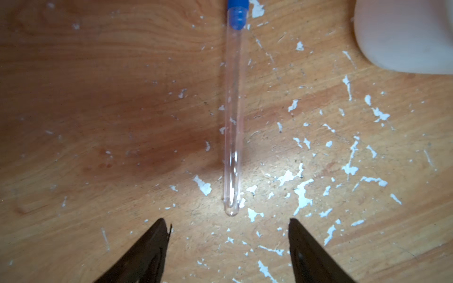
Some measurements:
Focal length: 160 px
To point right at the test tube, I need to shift 1 cm right and 9 cm up.
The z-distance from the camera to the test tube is 12 cm.
